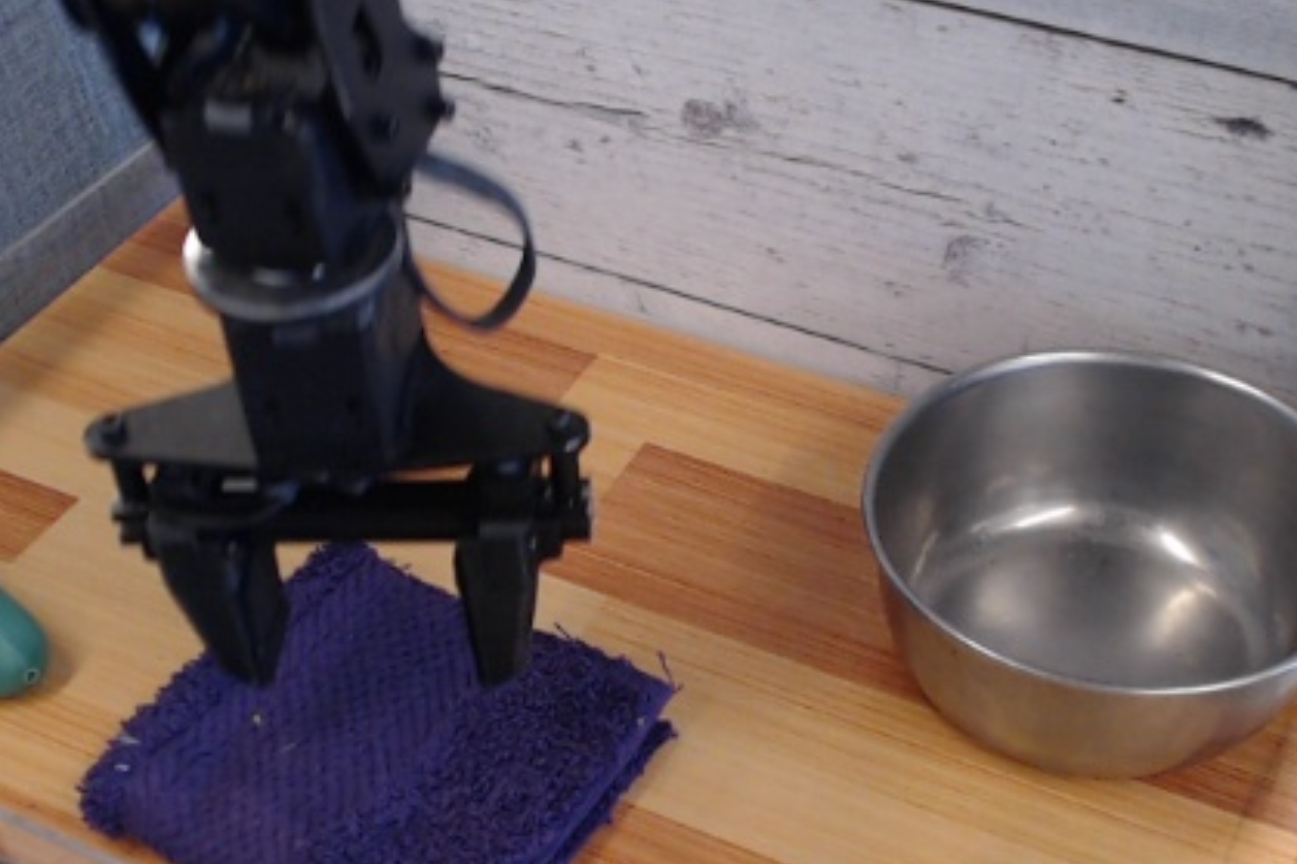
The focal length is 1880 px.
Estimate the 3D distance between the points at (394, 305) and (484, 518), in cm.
4.6
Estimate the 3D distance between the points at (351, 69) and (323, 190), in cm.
2.4
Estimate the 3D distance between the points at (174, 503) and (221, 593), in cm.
2.2
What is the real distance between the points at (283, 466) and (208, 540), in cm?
2.6
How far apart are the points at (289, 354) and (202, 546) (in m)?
0.054
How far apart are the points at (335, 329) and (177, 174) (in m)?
0.039
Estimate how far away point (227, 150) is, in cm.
32.7
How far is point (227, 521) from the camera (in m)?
0.396
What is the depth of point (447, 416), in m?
0.385
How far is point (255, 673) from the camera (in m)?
0.422
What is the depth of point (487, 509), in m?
0.386
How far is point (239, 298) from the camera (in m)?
0.340
